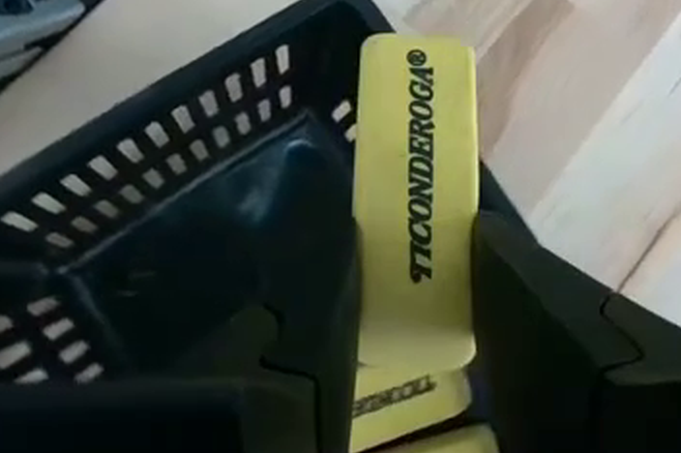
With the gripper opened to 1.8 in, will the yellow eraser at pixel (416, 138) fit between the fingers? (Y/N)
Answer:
Y
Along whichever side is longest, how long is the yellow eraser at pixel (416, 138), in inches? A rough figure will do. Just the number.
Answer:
2
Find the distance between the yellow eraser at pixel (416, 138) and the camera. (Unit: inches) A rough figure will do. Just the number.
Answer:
4
